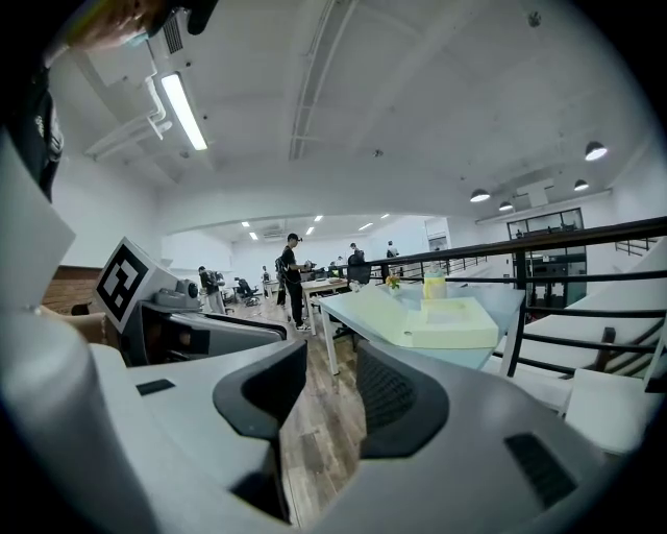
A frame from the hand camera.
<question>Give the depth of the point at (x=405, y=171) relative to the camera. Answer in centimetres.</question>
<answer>Approximately 353.1 cm.</answer>
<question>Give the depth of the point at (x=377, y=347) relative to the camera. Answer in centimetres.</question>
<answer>Approximately 8.3 cm.</answer>
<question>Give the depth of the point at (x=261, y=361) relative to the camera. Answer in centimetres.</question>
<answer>Approximately 6.2 cm.</answer>
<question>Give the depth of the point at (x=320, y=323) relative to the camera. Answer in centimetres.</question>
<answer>Approximately 274.0 cm.</answer>
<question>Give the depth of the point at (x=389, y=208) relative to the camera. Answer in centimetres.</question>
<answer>Approximately 354.9 cm.</answer>
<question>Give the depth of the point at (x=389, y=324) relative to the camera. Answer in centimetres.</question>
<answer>Approximately 52.9 cm.</answer>
